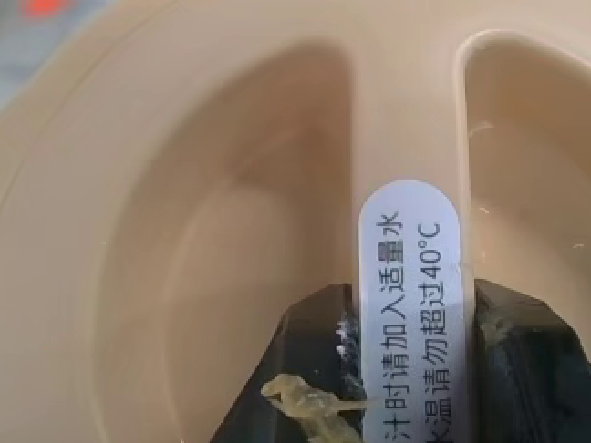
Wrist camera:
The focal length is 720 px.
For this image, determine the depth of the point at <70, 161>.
Approximately 4.5 inches.
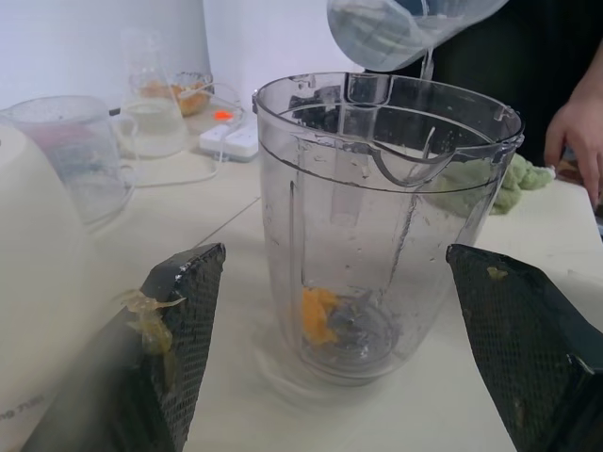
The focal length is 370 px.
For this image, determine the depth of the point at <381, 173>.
Approximately 5.3 inches.
